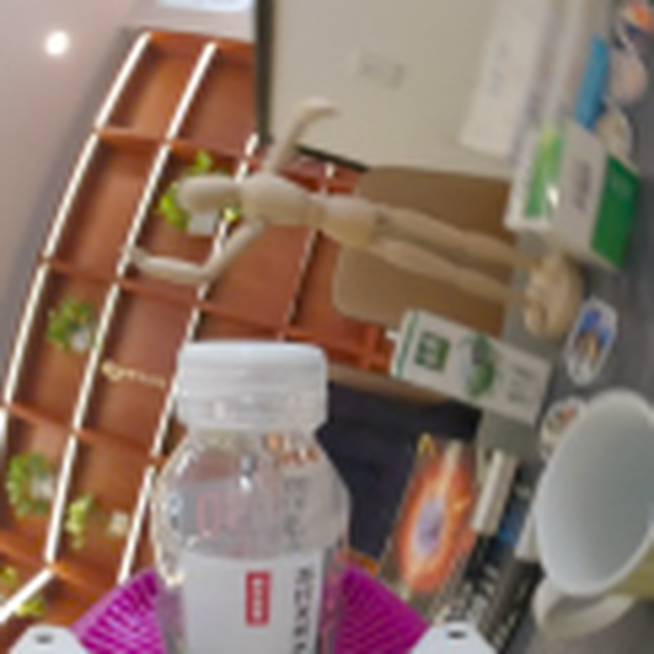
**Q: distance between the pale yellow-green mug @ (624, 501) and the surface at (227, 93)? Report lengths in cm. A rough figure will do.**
I get 269 centimetres.

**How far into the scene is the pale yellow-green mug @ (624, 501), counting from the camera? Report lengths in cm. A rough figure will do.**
Somewhere near 17 centimetres.

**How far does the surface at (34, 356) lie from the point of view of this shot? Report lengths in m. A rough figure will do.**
Around 2.13 metres.

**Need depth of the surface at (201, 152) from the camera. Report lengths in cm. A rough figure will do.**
Looks like 219 centimetres.

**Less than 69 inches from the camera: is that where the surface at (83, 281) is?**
No.

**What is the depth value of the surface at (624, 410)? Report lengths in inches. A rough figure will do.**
About 6 inches.

